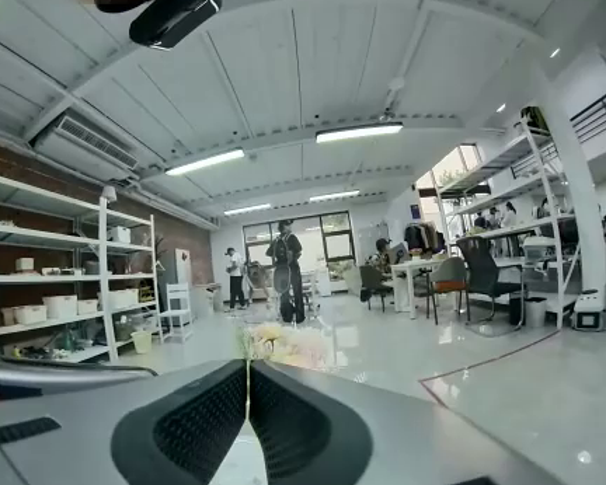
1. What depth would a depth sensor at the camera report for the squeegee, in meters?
not in frame
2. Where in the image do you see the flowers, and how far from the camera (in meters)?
(281, 344), 0.29m
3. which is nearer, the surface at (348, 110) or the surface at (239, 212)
surface at (348, 110)
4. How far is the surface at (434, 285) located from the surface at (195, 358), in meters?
3.02
